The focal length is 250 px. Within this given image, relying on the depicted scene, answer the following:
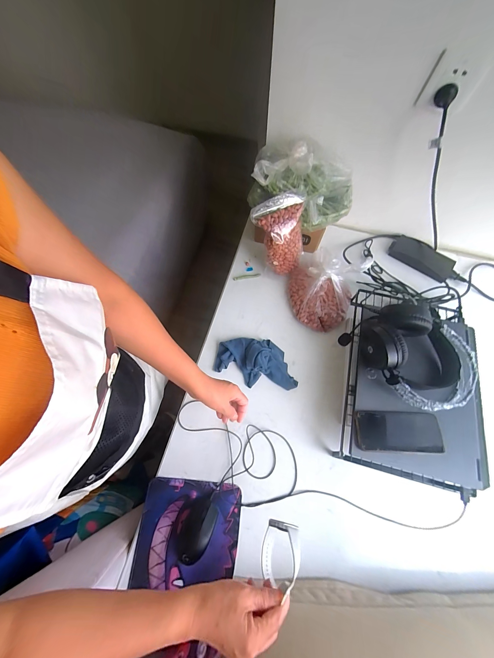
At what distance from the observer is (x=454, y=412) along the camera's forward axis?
510 mm

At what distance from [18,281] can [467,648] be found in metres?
0.767

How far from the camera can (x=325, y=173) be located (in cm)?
60.9

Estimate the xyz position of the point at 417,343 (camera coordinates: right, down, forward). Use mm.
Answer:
(388, 33, 560)

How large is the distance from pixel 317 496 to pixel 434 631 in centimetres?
24.2

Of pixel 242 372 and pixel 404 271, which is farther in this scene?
pixel 404 271

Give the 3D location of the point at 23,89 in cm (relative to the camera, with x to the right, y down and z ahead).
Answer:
(-91.9, -98.4, 101.1)

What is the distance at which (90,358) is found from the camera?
243mm

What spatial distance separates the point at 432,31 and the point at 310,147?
24.6 centimetres

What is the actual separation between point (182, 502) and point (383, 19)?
904 mm

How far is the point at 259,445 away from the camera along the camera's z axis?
58.2 cm

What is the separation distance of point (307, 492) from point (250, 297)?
1.688ft

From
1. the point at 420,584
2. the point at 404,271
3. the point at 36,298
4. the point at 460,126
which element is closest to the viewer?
the point at 36,298

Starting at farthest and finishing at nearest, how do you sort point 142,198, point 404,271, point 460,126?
point 142,198, point 404,271, point 460,126

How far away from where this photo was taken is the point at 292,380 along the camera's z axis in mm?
633

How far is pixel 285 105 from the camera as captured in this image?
2.221 feet

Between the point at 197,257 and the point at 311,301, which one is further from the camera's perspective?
the point at 197,257

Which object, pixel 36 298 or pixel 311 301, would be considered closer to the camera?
pixel 36 298

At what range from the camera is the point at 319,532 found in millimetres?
526

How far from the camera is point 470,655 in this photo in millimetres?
375

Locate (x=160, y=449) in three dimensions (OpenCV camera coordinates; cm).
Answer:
(-36.9, 51.4, 104.6)

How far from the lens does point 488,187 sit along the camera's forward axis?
684mm

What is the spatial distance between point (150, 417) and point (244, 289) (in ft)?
1.430
